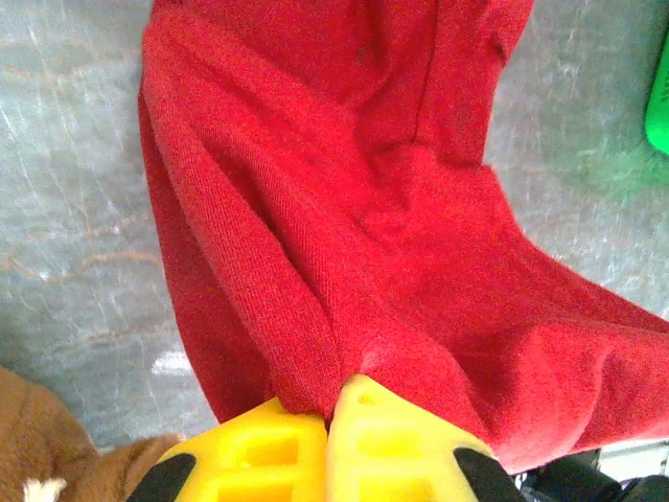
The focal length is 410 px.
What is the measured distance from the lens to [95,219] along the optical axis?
0.692 ft

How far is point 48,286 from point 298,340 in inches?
7.18

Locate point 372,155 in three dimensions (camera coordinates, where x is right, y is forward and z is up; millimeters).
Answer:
(27, 257, 60)

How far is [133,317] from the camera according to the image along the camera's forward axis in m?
0.227

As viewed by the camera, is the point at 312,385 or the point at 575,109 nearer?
the point at 312,385

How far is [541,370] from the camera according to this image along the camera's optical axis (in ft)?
0.523

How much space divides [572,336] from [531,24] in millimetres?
287

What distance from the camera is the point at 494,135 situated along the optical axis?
1.109 feet

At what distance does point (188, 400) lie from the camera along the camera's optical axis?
0.249 metres

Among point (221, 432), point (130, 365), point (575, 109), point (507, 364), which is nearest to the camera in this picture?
point (221, 432)

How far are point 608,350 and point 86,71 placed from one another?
0.272 meters

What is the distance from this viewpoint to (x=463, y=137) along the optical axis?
28.7cm

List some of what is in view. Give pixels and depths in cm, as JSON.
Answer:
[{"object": "red t-shirt", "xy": [345, 210], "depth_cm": 23.7}]

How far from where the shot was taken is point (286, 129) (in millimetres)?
224

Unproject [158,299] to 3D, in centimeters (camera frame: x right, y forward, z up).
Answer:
(-9.7, 23.2, -2.7)

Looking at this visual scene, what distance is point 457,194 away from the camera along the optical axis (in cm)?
28.1

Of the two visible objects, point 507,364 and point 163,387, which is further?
point 163,387

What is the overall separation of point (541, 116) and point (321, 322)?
1.179 ft
